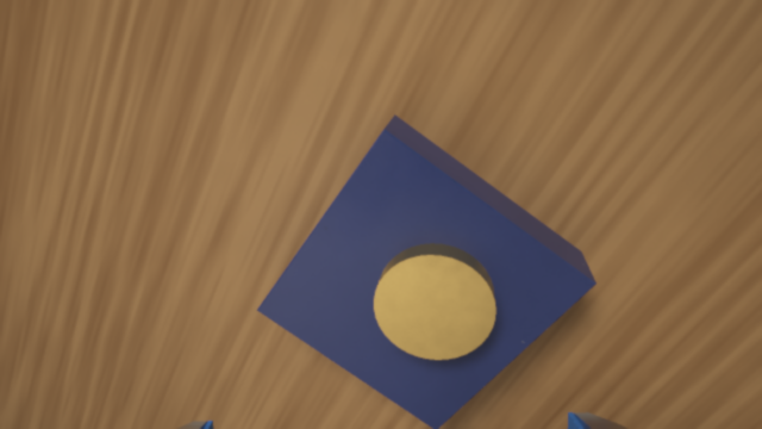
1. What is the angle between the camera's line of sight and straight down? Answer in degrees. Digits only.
24
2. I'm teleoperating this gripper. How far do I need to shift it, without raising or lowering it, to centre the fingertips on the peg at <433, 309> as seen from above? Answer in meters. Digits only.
0.006
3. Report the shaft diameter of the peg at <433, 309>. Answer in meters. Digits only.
0.035
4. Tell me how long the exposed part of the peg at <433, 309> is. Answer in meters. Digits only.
0.008
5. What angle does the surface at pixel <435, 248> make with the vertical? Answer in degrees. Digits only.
2
